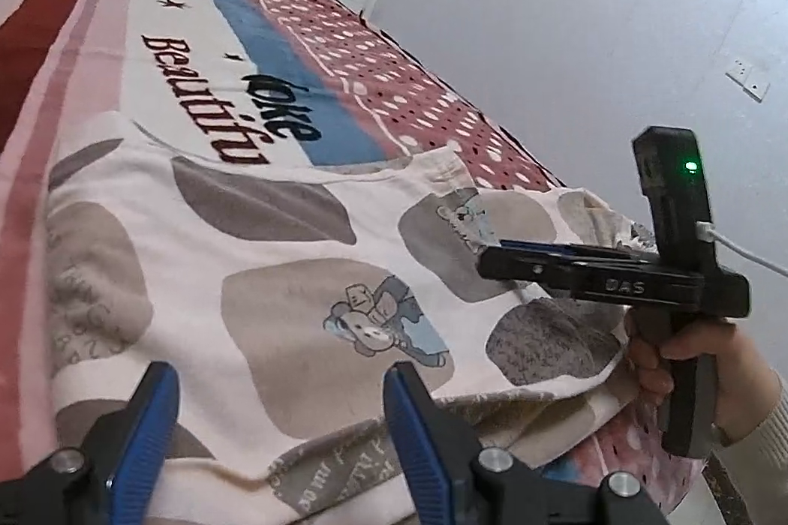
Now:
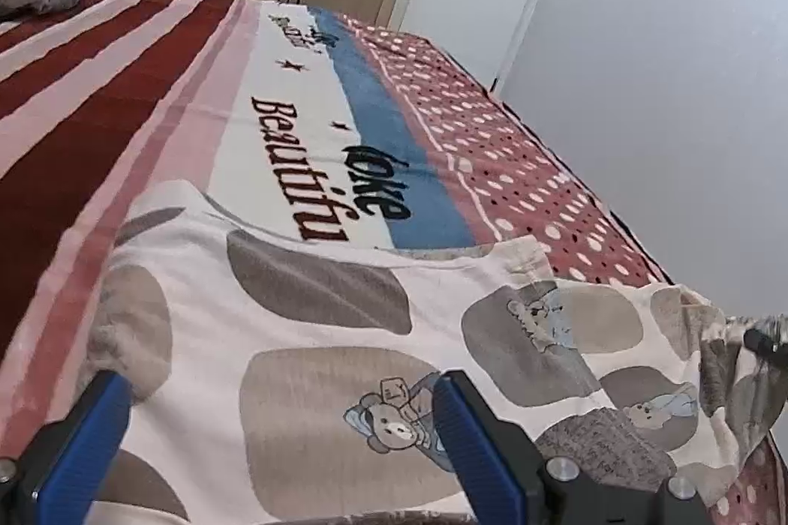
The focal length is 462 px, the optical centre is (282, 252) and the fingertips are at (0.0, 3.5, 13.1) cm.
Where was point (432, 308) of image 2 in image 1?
[370, 218]
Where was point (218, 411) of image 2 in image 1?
[211, 339]
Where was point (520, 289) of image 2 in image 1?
[444, 196]
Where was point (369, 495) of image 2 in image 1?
[370, 398]
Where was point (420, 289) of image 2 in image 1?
[355, 202]
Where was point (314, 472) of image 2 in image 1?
[319, 384]
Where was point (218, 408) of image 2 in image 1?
[211, 336]
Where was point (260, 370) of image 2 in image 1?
[233, 293]
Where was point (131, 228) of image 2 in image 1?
[67, 166]
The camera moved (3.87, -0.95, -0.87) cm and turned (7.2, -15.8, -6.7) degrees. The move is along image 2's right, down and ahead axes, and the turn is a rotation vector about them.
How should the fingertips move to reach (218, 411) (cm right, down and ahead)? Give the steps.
Same point in image 1: (211, 339)
Lens distortion: small
With the camera's turn undone = (211, 339) rotated by (-7.2, 15.8, 6.7) degrees = (325, 399)
Disparity in x = 325 - 218 = 107 px
Pixels from centre = 325 - 282 = 43 px
Depth = (focal length * move right - pixels from centre * move ahead) / disparity = (462 * 3.87 - 43 * (-0.87)) / 107 = (1787.94 - (-37.41)) / 107 = 1825.35 / 107 = 17.1 cm
Right of the camera: about -2.5 cm
Down from the camera: about 6.2 cm
Offset = (right, down, depth) - fingertips = (-2.5, 6.2, 17.1) - (0.0, 3.5, 13.1) = (-2.5, 2.7, 4.0) cm
Would closing now pinch that exact spot? no
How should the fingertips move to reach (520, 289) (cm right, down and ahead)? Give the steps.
Same point in image 1: (444, 196)
Lens distortion: too large to triangulate
Depth: about 28.6 cm
Right of the camera: about 16.3 cm
Down from the camera: about 2.5 cm
Offset = (right, down, depth) - fingertips = (16.3, 2.5, 28.6) - (0.0, 3.5, 13.1) = (16.3, -1.0, 15.5) cm
Would closing now pinch that exact spot? no
